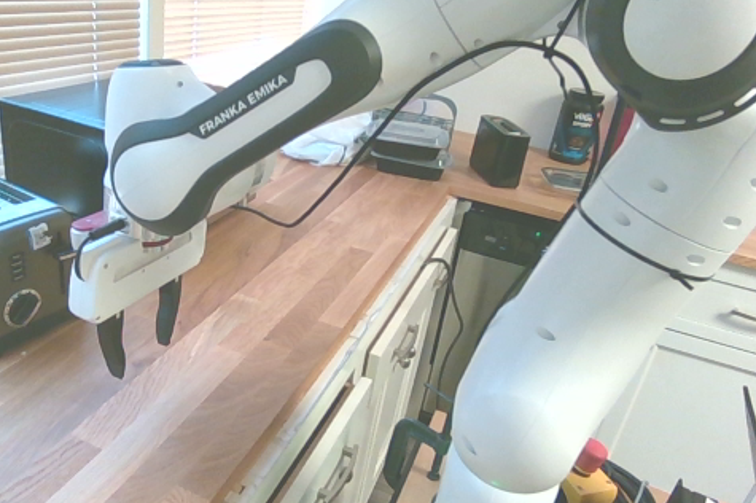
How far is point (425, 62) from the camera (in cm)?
47.3
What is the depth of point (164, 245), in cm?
69.3
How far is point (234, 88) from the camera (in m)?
0.489
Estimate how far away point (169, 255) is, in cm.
73.1
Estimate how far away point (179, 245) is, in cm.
74.8
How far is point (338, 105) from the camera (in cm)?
47.1
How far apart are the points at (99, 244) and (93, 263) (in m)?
0.023
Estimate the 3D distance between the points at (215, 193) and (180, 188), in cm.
2.9
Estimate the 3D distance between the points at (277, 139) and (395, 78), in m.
0.100
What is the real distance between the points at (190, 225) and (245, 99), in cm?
12.0
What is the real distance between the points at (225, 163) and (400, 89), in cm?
14.7
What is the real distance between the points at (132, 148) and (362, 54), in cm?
20.2
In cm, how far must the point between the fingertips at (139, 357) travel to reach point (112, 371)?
4.8
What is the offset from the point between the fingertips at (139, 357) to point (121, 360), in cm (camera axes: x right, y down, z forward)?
-0.7, -0.5, -5.2
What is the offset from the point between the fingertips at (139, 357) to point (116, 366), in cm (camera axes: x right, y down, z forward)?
-1.3, 0.2, -5.1
